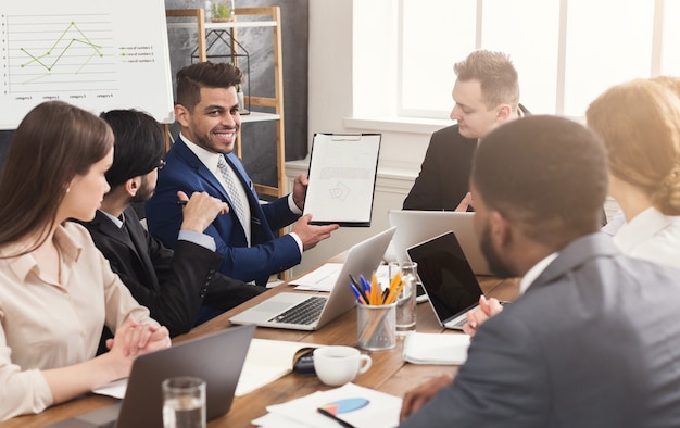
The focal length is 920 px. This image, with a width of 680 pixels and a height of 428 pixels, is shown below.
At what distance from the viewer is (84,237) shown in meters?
2.11

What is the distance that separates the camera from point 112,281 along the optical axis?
2.14 metres

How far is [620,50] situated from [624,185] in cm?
237

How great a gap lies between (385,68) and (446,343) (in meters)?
3.11

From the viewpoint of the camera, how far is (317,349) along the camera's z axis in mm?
1826

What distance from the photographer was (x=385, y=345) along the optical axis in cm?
202

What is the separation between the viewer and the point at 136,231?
2.56 m

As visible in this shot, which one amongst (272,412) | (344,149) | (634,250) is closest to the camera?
(272,412)

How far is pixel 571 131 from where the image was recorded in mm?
1235

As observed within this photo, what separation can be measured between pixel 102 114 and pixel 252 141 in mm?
2303

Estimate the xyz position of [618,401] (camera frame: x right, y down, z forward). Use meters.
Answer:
(0.34, 0.23, 1.12)

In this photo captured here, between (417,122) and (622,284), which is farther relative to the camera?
(417,122)

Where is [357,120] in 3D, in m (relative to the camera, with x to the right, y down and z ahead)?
(0.09, -0.50, 4.84)

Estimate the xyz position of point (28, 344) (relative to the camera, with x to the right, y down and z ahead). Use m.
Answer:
(-0.64, 0.27, 1.87)

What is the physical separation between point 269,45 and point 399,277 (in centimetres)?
298

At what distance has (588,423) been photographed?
3.70 ft

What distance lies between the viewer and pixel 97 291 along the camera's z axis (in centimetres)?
207

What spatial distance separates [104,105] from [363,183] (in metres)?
1.20

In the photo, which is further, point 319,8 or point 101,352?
point 319,8

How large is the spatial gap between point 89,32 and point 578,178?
2.90m

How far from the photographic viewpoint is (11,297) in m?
1.85

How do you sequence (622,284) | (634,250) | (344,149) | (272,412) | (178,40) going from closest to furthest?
(622,284)
(272,412)
(634,250)
(344,149)
(178,40)
